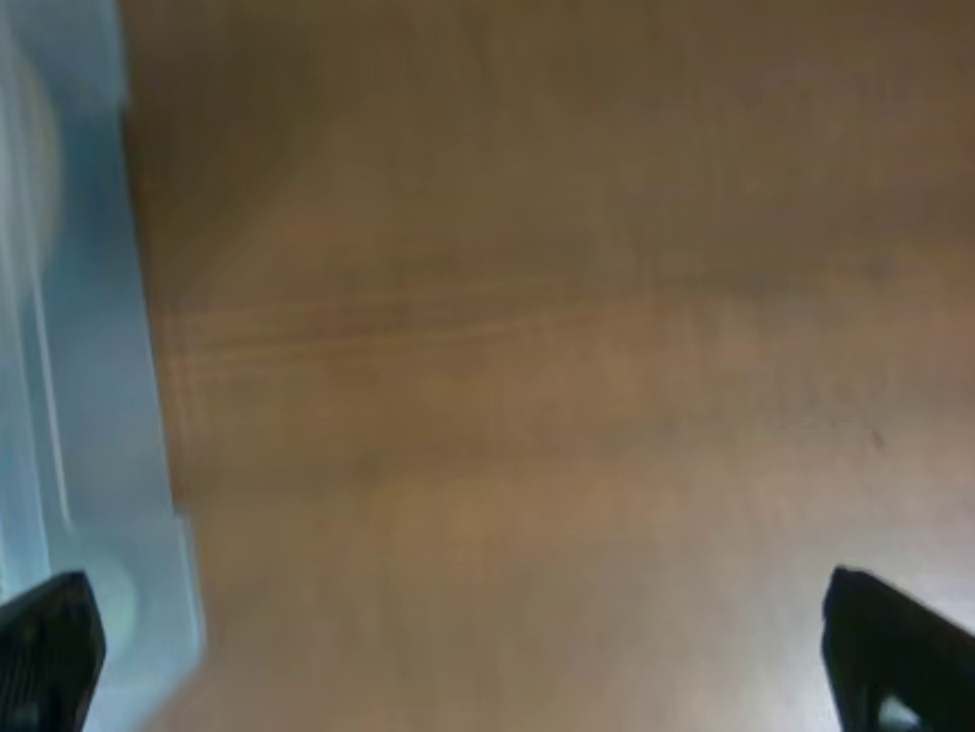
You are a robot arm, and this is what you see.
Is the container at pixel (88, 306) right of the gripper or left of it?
Left, I think.

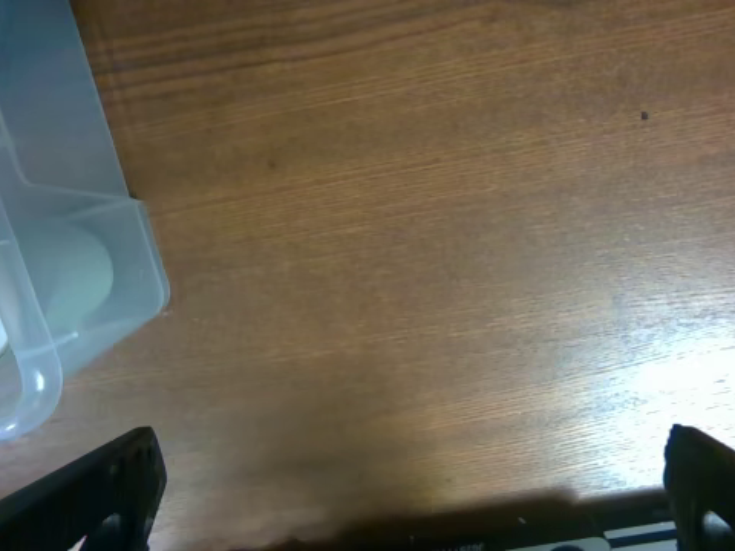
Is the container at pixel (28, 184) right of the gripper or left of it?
Left, I think.

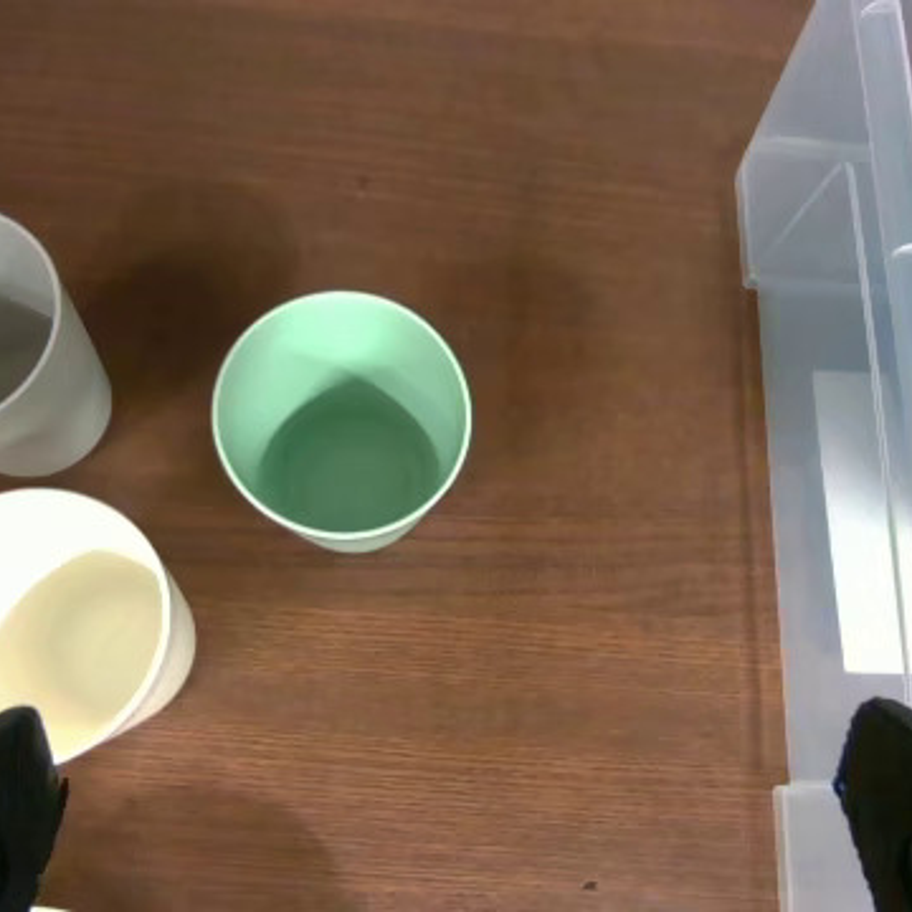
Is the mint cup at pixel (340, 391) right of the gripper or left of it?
Left, I think.

